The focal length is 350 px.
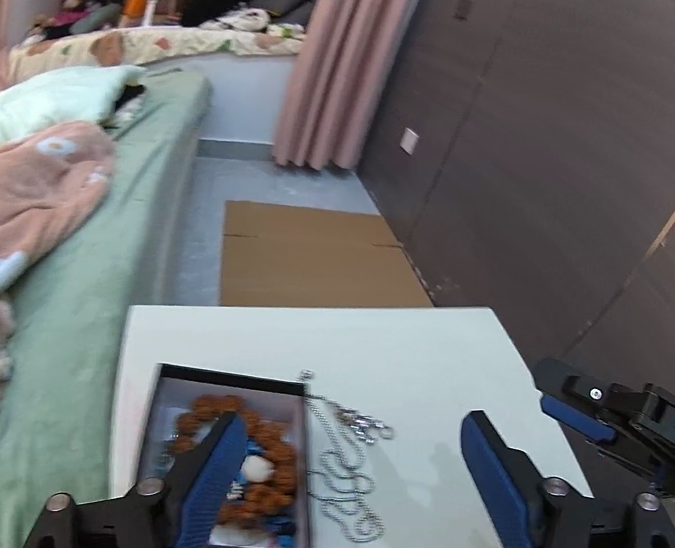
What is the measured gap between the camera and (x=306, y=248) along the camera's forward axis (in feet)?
3.999

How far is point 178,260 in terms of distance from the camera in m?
1.016

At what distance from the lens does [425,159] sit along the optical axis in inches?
48.66

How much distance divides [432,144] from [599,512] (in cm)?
129.0

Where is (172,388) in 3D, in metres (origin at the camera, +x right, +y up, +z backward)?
(-0.115, -0.075, -0.214)

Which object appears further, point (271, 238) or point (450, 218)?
point (271, 238)

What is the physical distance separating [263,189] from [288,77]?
567 millimetres

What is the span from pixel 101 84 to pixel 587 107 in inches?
43.18

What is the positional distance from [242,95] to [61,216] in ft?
4.444

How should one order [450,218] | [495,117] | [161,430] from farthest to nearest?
[450,218]
[495,117]
[161,430]

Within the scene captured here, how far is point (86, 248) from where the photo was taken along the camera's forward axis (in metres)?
0.352

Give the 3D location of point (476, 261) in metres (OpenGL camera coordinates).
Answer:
(0.401, 0.043, -0.965)

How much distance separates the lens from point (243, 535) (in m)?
0.177

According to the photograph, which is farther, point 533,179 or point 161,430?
point 533,179

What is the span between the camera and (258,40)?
1.299m

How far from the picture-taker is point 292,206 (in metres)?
1.413

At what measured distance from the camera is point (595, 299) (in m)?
0.588

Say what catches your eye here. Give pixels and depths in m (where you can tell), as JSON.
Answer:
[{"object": "bed", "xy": [81, 296], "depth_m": 0.297}, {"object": "silver chain", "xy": [343, 473]}, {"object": "black box", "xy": [292, 544]}, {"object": "counter", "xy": [406, 342], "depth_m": 0.365}, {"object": "brown bead bracelet", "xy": [269, 438]}]
